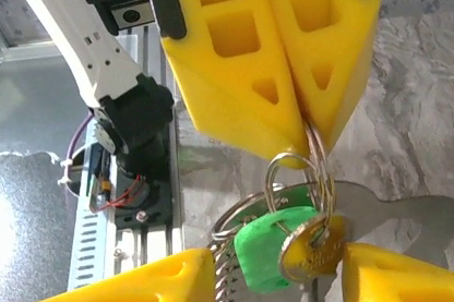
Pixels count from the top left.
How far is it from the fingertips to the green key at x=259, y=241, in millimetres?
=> 7
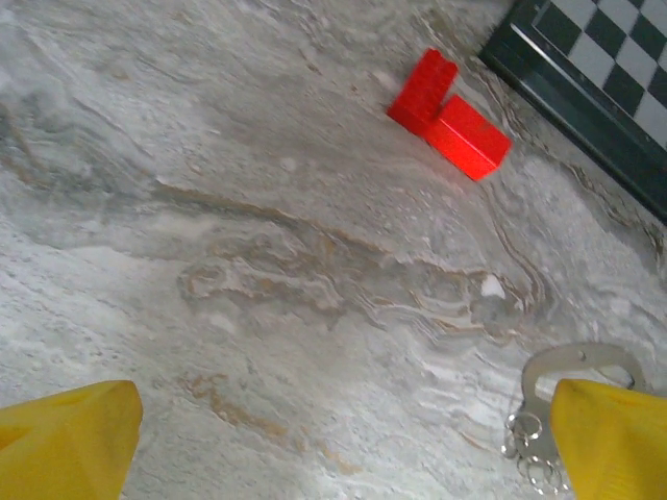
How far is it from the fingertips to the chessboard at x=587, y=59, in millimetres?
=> 387
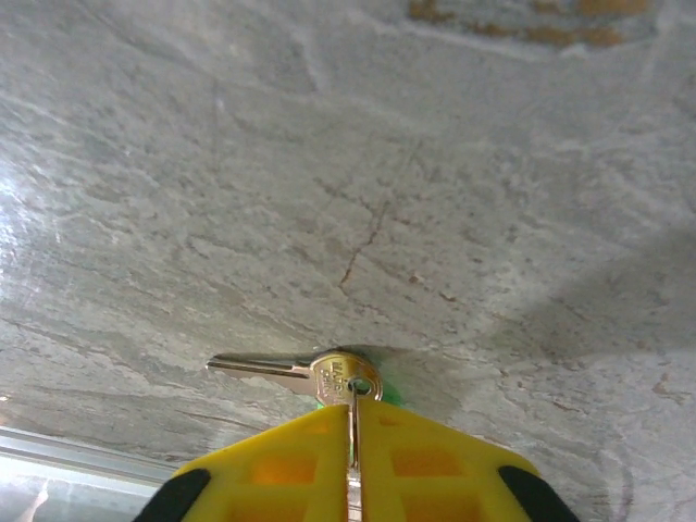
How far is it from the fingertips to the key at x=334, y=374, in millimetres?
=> 11
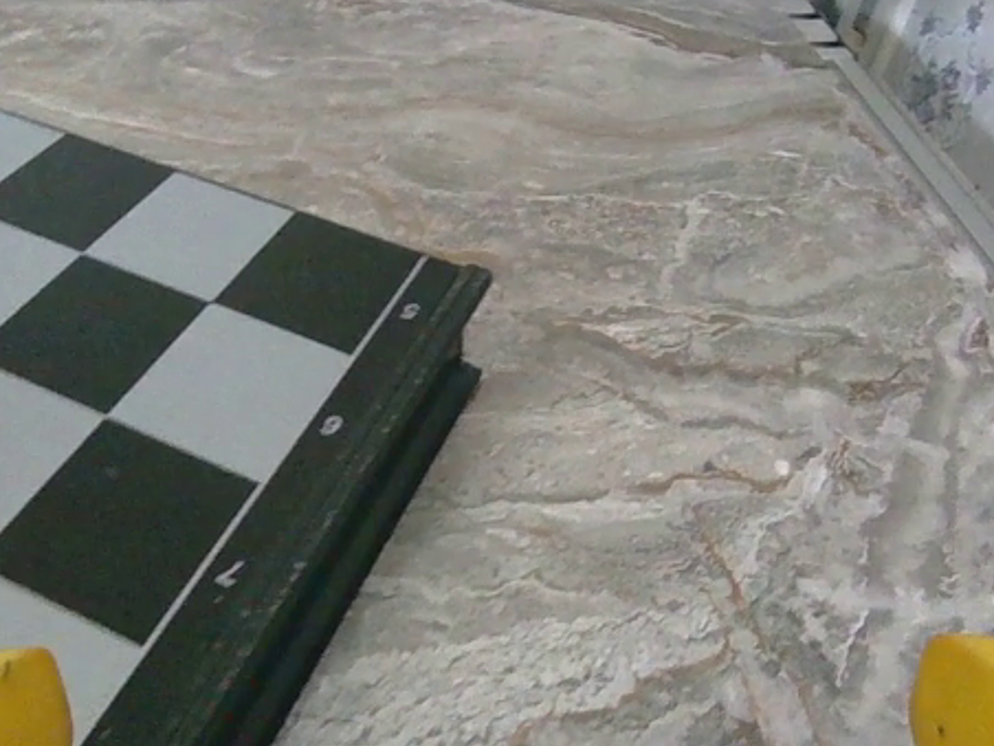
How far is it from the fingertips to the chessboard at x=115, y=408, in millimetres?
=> 130
